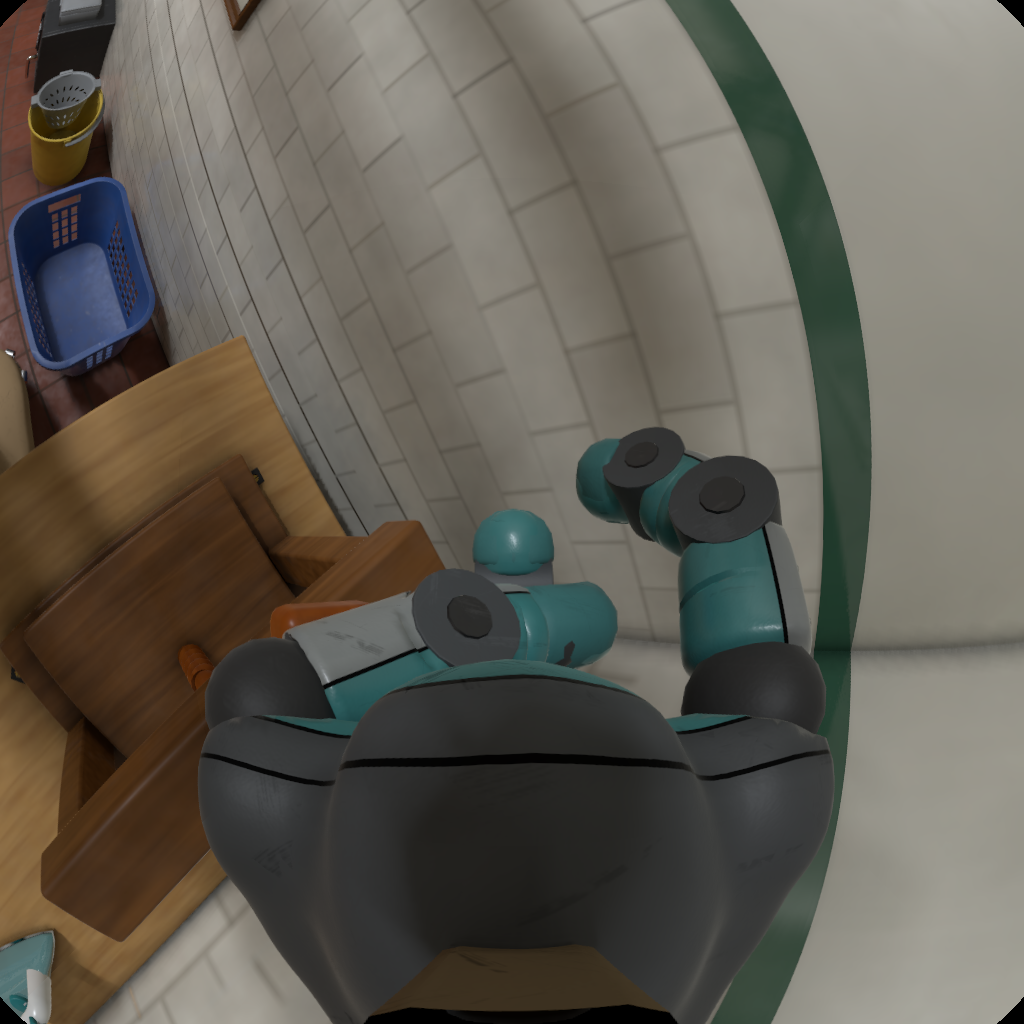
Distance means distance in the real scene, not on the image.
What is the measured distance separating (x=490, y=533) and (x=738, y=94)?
372 mm

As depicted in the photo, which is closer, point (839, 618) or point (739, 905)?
point (739, 905)

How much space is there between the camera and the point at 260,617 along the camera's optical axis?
1.404 feet

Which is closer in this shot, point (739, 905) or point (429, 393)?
point (739, 905)

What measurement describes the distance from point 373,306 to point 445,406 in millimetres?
164

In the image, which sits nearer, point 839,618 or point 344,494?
point 839,618

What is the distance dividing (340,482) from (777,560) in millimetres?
785

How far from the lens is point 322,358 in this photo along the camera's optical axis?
0.59 metres

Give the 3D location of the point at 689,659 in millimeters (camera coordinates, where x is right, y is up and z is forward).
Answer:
(30, -25, 64)

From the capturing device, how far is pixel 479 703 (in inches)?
1.19

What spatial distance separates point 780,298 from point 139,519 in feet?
2.25

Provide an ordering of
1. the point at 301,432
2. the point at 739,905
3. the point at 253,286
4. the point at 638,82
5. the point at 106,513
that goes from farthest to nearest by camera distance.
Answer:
the point at 301,432 > the point at 253,286 > the point at 106,513 > the point at 638,82 > the point at 739,905

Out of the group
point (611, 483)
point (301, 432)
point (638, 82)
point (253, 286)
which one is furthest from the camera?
point (301, 432)

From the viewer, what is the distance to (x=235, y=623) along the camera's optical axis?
40.2 cm

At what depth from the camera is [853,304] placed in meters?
0.23

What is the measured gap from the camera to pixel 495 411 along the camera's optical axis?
0.48 meters

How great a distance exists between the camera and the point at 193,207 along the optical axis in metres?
0.55

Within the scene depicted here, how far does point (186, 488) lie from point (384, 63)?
0.54m

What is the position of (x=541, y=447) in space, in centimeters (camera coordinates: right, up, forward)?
(3.3, 7.2, 47.3)

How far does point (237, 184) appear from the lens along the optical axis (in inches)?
18.11

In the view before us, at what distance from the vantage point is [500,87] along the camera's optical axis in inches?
9.90

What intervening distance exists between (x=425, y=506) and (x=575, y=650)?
0.58 meters

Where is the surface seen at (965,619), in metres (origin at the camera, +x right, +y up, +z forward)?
(0.513, -0.122, 0.271)
